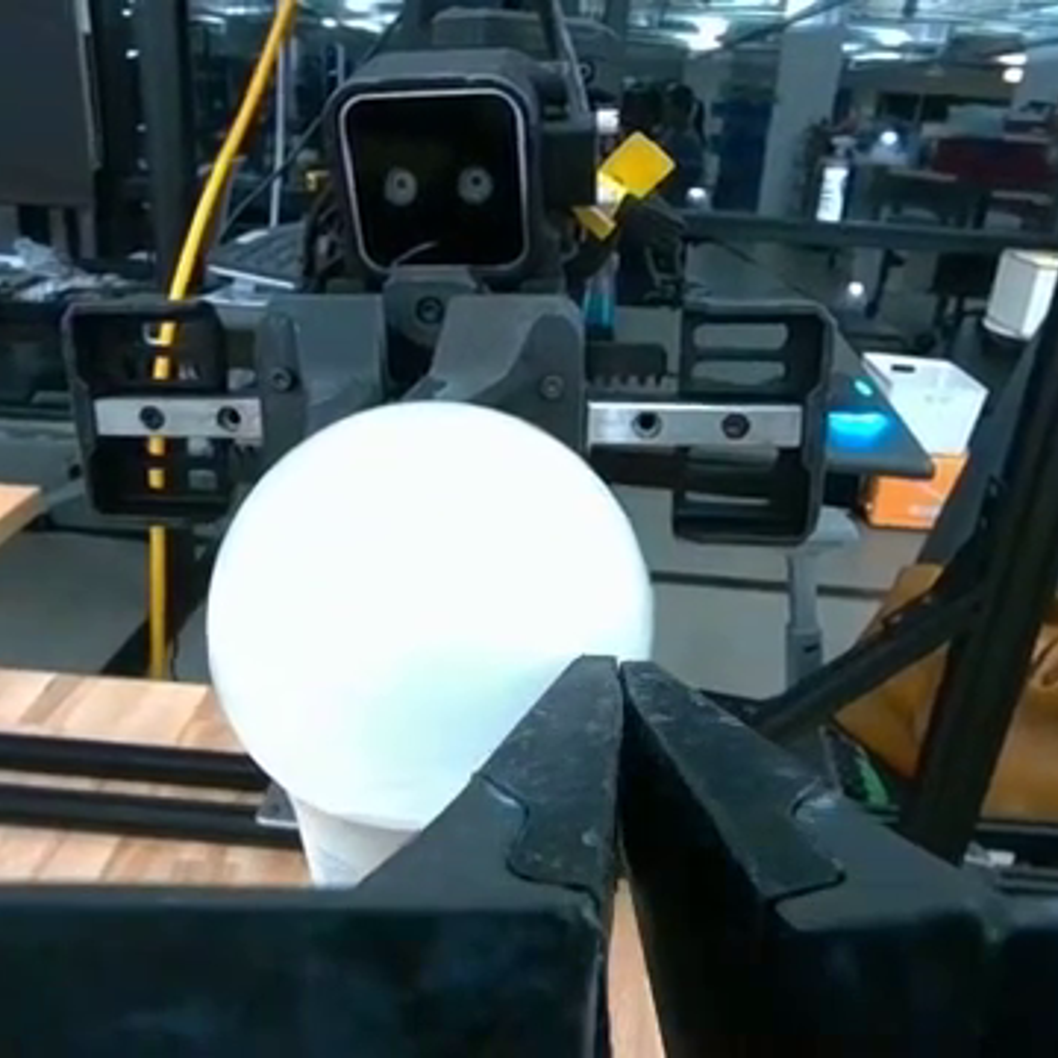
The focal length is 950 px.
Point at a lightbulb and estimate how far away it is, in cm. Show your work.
Location: (427, 562)
Edge pixels: (239, 731), (583, 464)
Size in the image = √((583 - 239)² + (731 - 464)²) = 435 px
Real size ≈ 5.6 cm
Depth = focal length × real size / size in the image = 950 × 5.6 / 435 = 12.2 cm
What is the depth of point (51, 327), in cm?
179.6
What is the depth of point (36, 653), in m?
2.083
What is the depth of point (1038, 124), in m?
3.497
